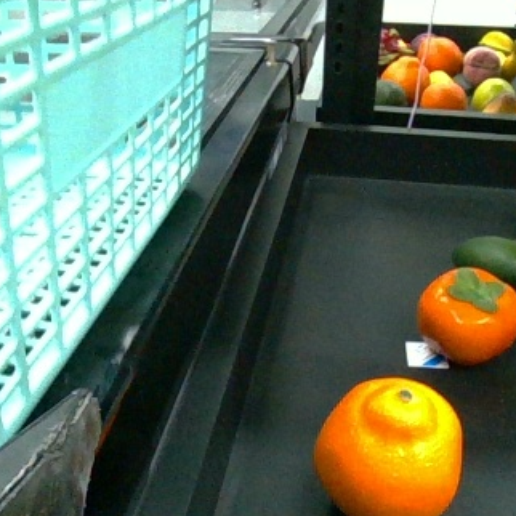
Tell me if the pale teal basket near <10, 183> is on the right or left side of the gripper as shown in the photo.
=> Left.
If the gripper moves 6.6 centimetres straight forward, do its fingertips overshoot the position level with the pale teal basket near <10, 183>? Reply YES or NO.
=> NO.
